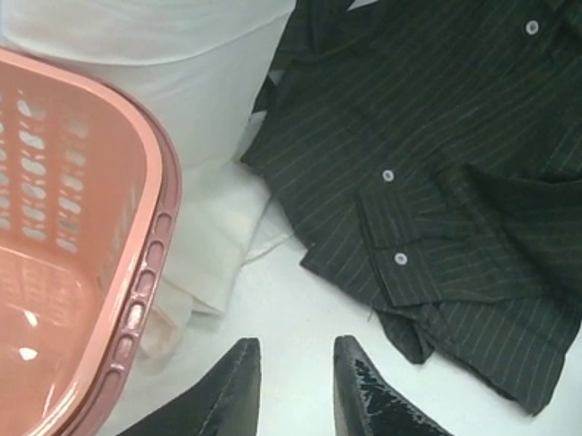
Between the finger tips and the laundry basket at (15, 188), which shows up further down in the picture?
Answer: the finger tips
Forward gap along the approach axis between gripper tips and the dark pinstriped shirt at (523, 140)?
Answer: approx. 34.3 centimeters
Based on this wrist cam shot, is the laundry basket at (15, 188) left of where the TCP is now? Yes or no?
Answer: yes
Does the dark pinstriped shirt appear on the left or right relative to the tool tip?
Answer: right
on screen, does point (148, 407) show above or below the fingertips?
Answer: below
